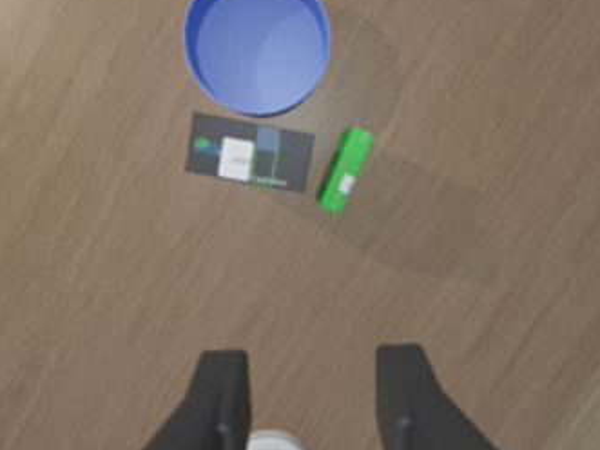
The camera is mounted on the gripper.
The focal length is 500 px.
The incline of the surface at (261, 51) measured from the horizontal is 0 deg.
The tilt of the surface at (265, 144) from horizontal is 0 deg.
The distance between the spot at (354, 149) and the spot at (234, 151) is 10.8 cm.
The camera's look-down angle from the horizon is 82 deg.
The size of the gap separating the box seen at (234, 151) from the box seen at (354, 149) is 1.9 cm.
